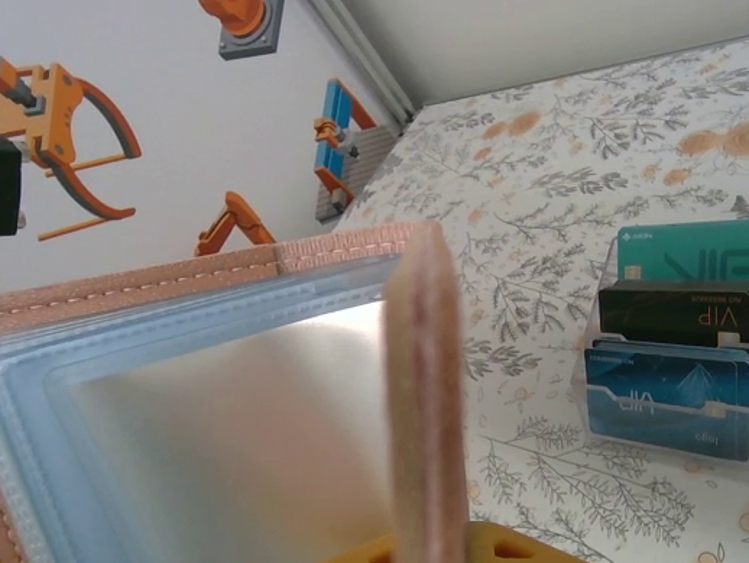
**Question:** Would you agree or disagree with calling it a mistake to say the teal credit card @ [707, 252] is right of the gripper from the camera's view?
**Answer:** disagree

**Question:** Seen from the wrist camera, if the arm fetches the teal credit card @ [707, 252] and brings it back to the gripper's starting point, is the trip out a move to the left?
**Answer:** no

